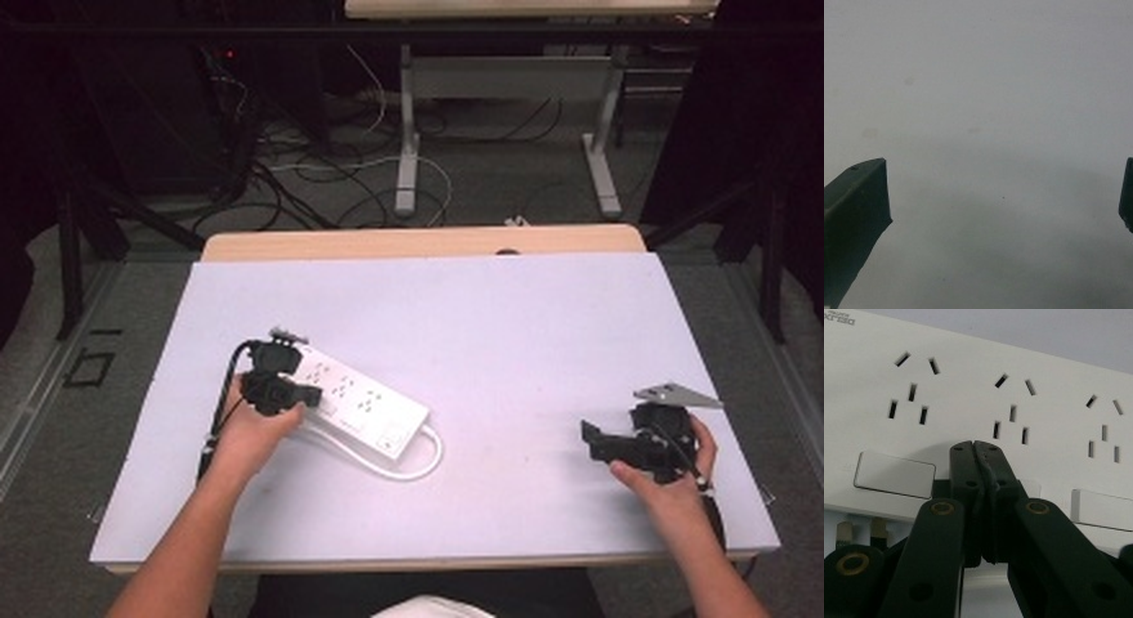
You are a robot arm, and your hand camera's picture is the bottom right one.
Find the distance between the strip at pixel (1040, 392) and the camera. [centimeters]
Around 12.9 centimeters.
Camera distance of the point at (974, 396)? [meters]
Approximately 0.121 meters.
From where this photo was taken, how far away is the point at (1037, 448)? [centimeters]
Close to 12.3 centimeters.
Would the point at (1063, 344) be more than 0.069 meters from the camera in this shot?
Yes.
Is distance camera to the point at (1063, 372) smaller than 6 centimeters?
No.
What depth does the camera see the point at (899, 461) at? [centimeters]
Close to 10.6 centimeters.
